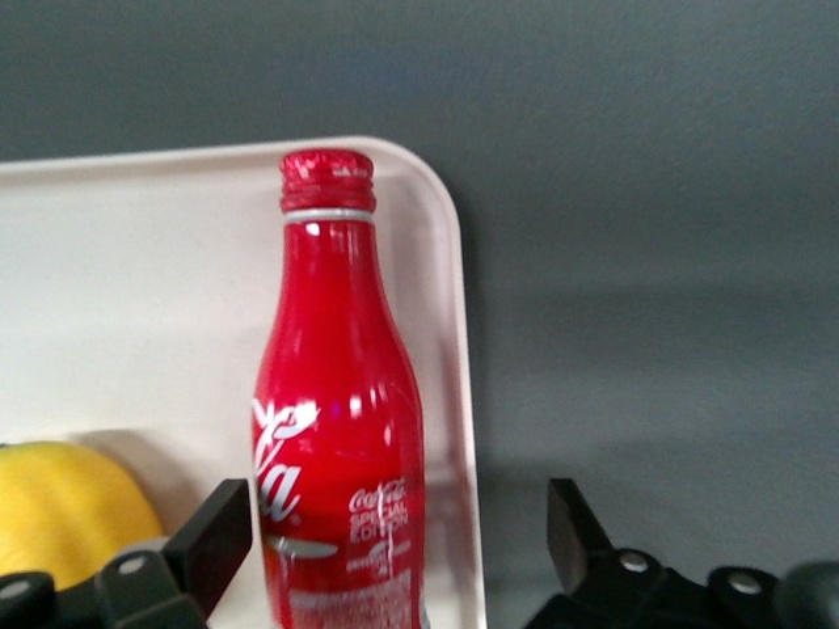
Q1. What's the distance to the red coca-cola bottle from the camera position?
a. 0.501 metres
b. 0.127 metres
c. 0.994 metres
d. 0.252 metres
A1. b. 0.127 metres

